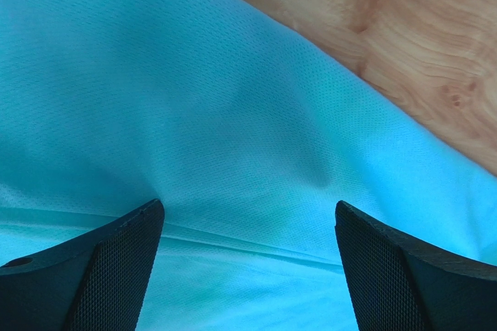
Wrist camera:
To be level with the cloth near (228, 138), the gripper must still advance 21 millimetres.
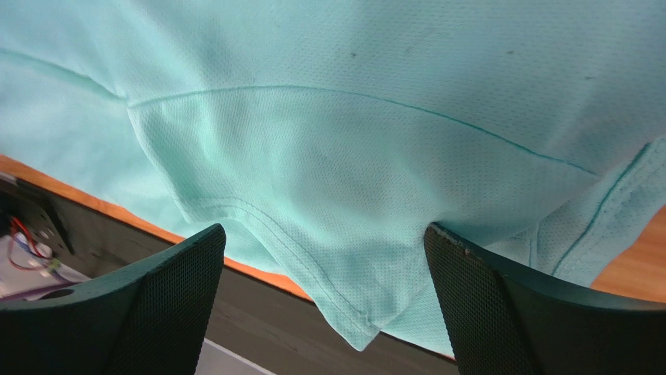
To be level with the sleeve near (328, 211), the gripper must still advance 11 millimetres.
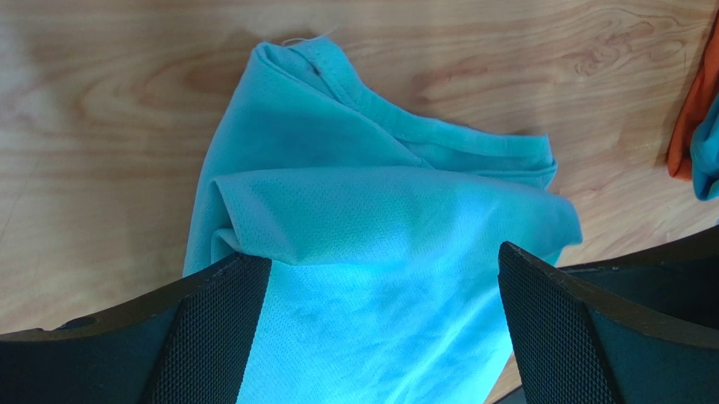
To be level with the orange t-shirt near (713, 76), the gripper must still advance 216 millimetres.
